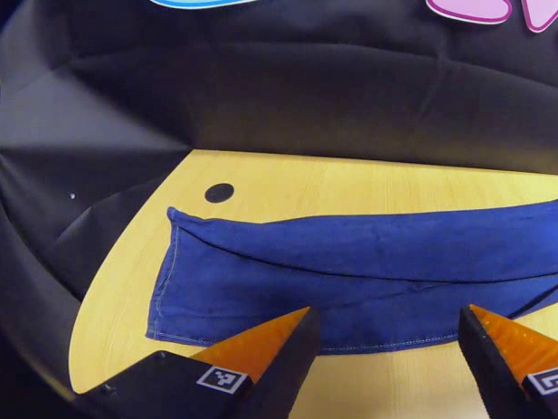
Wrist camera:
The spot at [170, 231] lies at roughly 0.434 m from the camera.
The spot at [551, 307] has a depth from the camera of 0.228 m.
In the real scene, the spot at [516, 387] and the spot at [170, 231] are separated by 0.451 m, point to point.
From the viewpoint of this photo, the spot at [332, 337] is 0.286 m away.
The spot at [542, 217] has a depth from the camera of 0.320 m.
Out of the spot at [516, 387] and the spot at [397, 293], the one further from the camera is the spot at [397, 293].
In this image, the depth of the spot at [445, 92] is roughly 0.317 m.
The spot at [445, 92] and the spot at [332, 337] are 0.384 m apart.
